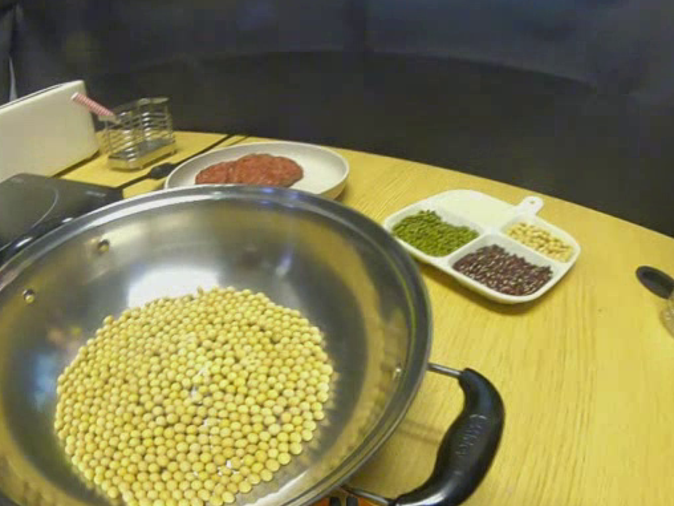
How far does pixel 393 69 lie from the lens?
548 mm

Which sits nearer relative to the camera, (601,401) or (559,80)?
(601,401)

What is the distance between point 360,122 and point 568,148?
297 mm

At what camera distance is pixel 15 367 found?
0.201 meters

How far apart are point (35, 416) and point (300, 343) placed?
0.172 metres

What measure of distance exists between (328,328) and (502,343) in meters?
0.123

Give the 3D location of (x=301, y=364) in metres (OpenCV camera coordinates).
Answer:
(-0.020, 0.071, 0.232)

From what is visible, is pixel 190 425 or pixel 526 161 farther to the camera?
pixel 526 161

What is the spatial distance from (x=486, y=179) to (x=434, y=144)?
0.093 m

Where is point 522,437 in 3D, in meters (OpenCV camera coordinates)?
(0.105, 0.114, 0.201)

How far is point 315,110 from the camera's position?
635 millimetres

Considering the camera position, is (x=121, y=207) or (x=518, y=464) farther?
(x=121, y=207)

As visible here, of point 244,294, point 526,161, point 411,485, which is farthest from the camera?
point 526,161

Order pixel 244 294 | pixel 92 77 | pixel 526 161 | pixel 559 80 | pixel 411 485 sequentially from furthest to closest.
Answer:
pixel 92 77 → pixel 526 161 → pixel 559 80 → pixel 244 294 → pixel 411 485

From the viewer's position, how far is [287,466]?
17.5 cm

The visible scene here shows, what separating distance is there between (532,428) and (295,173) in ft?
1.309

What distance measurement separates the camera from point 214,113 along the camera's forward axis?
0.725 metres

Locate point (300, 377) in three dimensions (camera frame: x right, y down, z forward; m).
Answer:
(-0.020, 0.077, 0.224)

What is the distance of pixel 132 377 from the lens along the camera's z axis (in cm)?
22.0

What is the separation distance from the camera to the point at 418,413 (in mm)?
221

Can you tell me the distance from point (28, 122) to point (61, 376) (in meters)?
0.519

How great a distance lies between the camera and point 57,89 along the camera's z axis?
515 millimetres

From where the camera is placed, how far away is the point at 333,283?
26.0 centimetres
